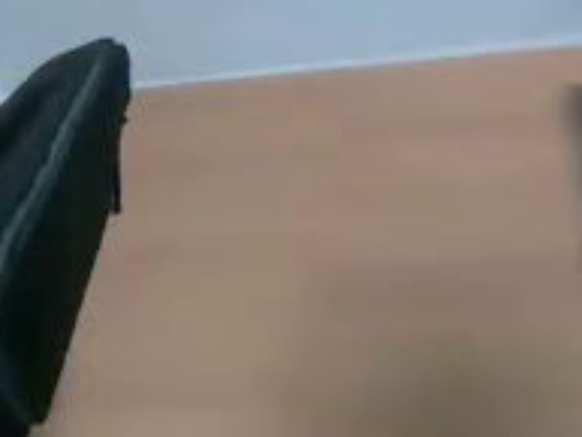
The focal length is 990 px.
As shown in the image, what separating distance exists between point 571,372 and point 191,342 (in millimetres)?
252

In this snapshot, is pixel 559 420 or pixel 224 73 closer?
pixel 559 420

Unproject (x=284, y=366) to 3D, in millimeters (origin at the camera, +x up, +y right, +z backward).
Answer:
(-93, -1, -654)

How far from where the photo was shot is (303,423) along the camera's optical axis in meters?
0.620

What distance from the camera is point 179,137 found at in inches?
33.84

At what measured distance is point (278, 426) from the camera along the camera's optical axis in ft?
2.044

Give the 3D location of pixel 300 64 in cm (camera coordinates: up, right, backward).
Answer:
(13.9, 0.9, -89.0)

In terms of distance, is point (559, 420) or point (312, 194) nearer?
point (559, 420)

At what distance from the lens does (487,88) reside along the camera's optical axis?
81.5 cm

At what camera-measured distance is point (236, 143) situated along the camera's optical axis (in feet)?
2.752

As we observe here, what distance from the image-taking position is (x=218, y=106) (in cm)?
88.1

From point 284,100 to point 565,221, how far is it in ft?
0.952

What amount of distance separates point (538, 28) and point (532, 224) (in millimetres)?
229

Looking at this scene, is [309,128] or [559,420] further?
[309,128]

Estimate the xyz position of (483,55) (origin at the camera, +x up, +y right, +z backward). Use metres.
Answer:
(0.144, 0.172, -0.854)

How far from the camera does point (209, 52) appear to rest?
2.926ft

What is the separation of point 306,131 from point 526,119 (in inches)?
7.22

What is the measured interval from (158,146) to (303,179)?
0.145 metres

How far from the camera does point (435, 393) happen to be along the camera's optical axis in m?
0.611

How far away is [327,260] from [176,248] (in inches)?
4.65

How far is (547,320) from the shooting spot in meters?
0.626
